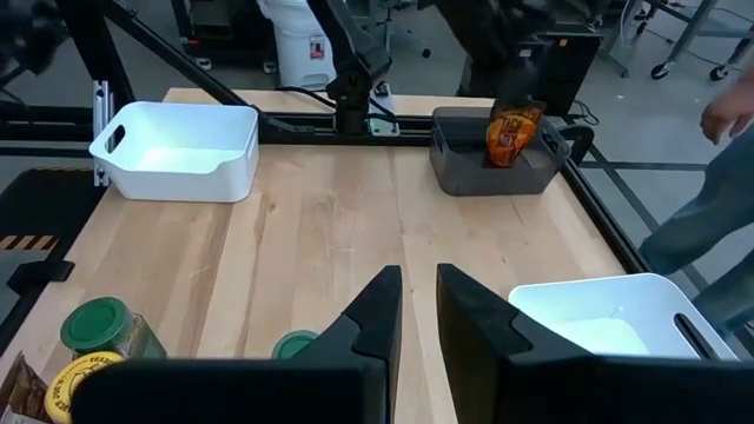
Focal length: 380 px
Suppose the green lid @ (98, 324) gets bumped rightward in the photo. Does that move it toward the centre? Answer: Yes.
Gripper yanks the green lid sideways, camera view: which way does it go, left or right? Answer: Right.
